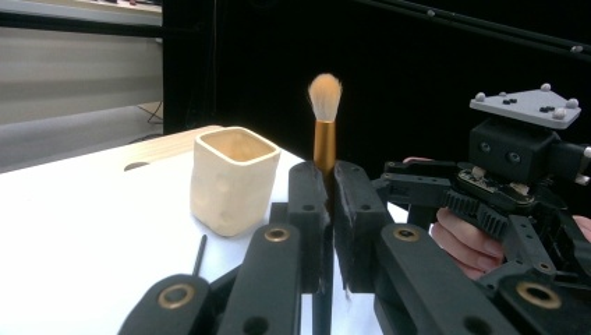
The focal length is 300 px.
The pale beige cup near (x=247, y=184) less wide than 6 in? Yes.
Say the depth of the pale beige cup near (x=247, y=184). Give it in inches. About 13.3 in.
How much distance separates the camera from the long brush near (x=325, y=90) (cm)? About 9.1 cm.
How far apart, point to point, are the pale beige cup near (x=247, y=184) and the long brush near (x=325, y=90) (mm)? About 257 mm.
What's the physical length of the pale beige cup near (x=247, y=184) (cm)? About 13.7 cm.
